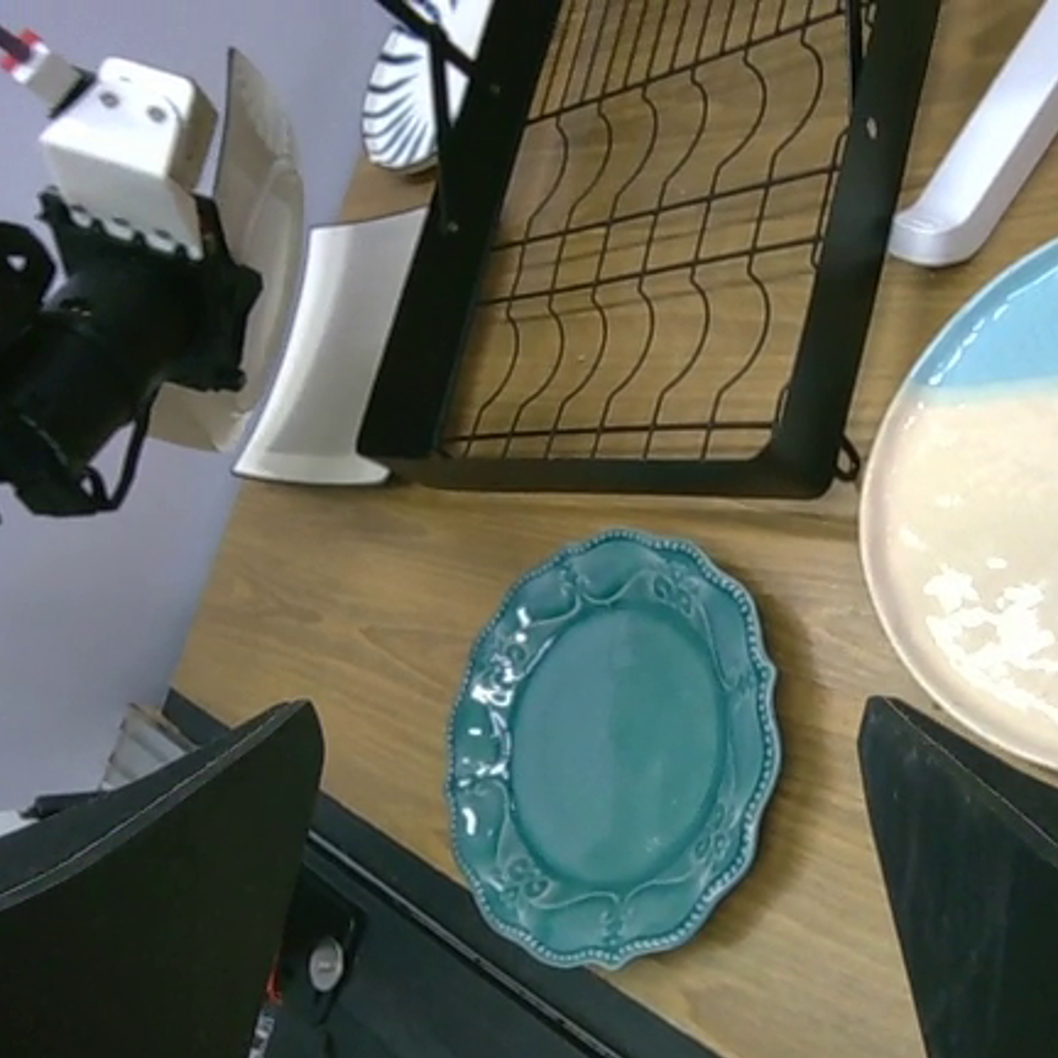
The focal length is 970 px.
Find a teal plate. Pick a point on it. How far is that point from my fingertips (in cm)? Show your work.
Where the fingertips would meet: pixel (584, 720), depth ≈ 14.9 cm
Teal plate: pixel (613, 740), depth ≈ 46.3 cm
Ahead = object depth - fingertip depth = 46.3 - 14.9 = 31.4 cm
Right of the fingertips ≈ 0.1 cm
Down from the fingertips ≈ 5.1 cm
Distance = sqrt(ahead^2 + right^2 + down^2) = sqrt(31.4^2 + 0.1^2 + 5.1^2) = 31.8 cm
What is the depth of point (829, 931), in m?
0.377
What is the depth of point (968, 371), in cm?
38.1
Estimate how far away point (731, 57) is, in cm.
51.1
